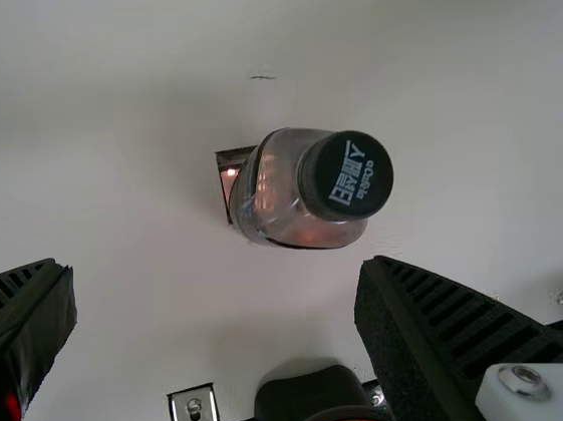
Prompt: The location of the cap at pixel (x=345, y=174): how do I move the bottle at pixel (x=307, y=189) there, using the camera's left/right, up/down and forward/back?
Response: 1.6 centimetres right, 0.6 centimetres up, 0.4 centimetres back

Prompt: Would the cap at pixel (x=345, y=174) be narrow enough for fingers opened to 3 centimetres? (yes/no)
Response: no

